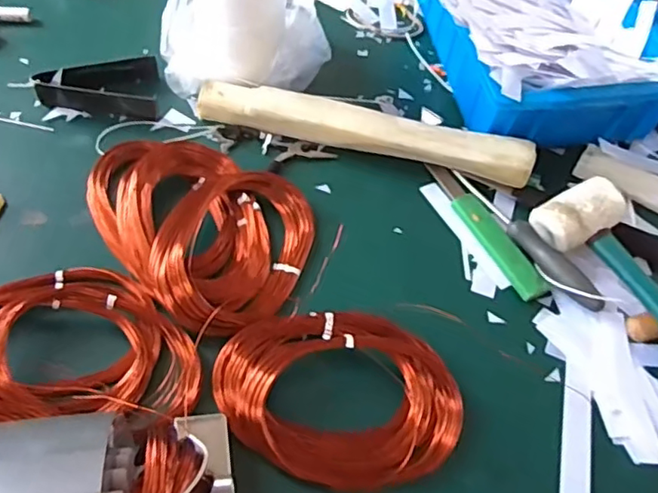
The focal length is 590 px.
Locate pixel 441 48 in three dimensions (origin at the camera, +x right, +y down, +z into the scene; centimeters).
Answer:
(12.6, -22.7, 69.2)

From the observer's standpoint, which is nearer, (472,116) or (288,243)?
(288,243)

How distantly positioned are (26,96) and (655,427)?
66.1 cm

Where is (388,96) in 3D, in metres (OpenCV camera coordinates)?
(0.064, -0.168, 0.670)

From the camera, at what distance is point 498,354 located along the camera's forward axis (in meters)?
0.51

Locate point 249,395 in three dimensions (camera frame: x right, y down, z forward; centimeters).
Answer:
(-6.1, 11.2, 43.5)

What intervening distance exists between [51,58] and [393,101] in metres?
0.39

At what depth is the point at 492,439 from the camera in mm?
469

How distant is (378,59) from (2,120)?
1.382ft

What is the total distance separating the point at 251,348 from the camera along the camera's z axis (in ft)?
1.53

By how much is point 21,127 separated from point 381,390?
1.429ft

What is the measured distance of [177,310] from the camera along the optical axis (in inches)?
19.05

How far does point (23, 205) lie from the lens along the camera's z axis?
0.53 m

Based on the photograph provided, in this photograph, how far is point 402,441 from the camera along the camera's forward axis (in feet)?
1.46

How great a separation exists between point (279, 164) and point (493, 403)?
297 millimetres

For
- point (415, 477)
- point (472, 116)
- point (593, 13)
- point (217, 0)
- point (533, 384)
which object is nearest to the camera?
point (415, 477)

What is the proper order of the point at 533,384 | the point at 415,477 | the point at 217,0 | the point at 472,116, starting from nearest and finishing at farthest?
1. the point at 415,477
2. the point at 533,384
3. the point at 217,0
4. the point at 472,116

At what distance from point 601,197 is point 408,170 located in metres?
0.17

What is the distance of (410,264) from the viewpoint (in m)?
0.55

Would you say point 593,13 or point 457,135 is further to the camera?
point 593,13

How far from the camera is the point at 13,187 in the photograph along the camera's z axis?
0.54 m

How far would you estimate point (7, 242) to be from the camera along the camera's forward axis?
503 mm

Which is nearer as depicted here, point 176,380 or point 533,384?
point 176,380
